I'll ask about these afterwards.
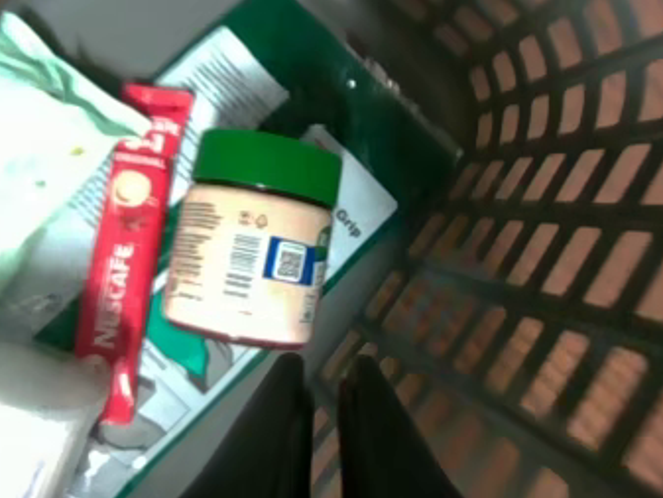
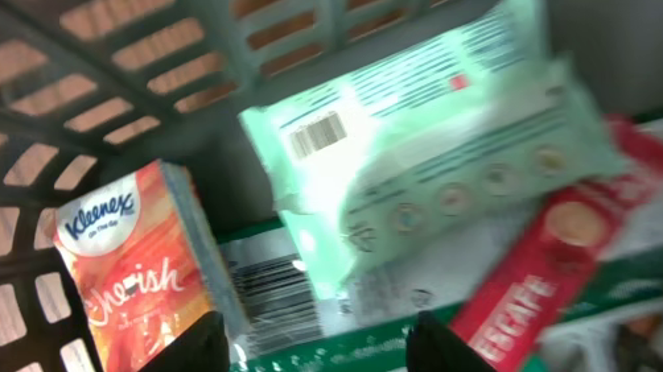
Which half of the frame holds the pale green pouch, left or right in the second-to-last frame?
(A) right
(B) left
B
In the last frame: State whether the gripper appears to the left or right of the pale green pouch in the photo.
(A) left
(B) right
A
